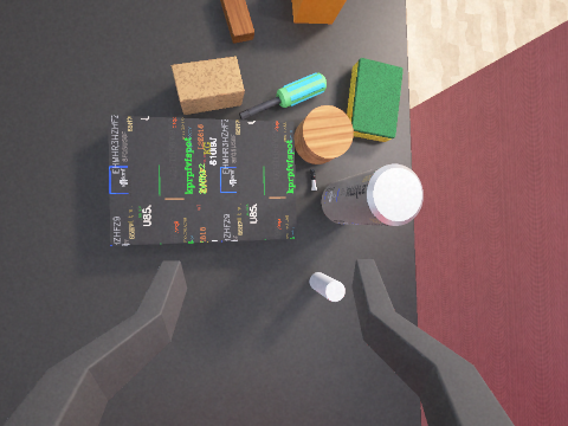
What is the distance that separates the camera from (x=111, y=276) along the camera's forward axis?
0.365 m

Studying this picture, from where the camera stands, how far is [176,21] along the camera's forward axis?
0.383m

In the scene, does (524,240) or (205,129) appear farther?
(524,240)

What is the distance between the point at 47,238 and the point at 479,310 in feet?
2.753

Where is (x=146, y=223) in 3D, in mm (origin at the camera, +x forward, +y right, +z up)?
(341, -136, -10)

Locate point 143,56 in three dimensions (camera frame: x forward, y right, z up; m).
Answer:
(0.375, -0.152, 0.171)

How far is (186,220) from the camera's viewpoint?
348mm

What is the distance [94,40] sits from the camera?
36.6cm

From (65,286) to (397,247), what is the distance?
0.378m

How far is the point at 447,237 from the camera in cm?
88.2

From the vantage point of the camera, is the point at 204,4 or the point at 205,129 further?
the point at 204,4

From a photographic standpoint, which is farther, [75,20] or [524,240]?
[524,240]

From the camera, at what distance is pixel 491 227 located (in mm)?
739

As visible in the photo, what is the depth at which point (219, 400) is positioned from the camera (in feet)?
1.262

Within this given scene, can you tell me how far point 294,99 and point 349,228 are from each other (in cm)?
16.6

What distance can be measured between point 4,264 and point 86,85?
20.0cm

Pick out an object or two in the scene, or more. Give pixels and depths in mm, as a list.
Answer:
- sponge (374, 99): 401 mm
- bolt (312, 181): 403 mm
- screwdriver (291, 94): 384 mm
- cylinder (327, 286): 348 mm
- can (374, 198): 281 mm
- book (200, 180): 352 mm

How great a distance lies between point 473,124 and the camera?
781mm
